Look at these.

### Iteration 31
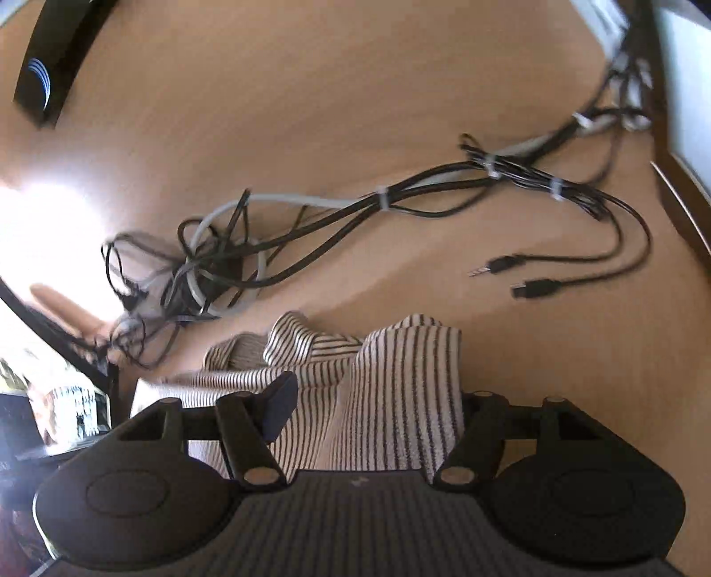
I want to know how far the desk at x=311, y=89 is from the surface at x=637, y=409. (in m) 0.26 m
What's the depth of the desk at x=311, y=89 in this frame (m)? 0.19 m

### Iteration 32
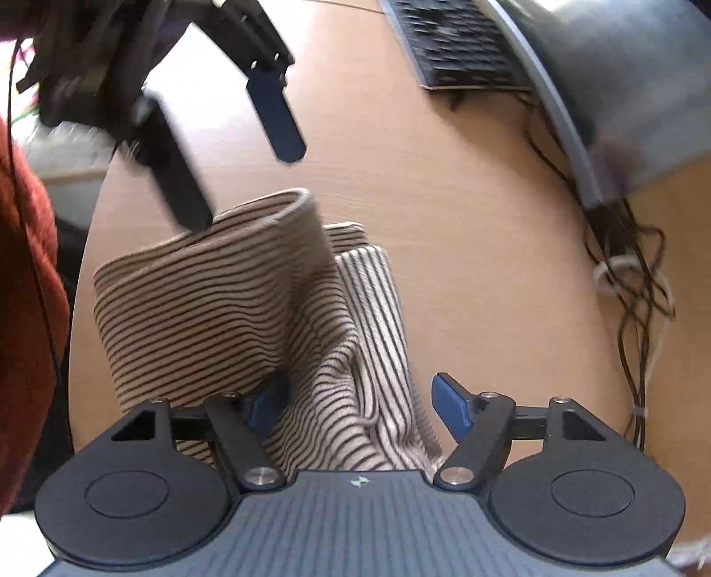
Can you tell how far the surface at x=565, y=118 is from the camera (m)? 0.18 m
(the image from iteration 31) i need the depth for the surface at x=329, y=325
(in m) 0.20 m
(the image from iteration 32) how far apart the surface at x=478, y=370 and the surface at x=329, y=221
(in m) 0.15 m
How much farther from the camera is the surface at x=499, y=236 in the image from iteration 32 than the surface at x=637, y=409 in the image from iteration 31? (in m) 0.17 m
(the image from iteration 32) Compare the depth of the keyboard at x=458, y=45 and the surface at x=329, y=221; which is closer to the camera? the surface at x=329, y=221
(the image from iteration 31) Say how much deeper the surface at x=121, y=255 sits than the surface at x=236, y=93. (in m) 0.17 m
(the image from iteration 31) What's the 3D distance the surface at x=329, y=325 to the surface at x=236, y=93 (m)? 0.18 m
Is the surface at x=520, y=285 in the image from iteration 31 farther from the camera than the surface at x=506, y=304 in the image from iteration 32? no
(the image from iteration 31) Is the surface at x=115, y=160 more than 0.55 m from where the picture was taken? no
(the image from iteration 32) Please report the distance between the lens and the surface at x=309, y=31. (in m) 0.27 m
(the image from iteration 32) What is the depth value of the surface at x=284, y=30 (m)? 0.26 m
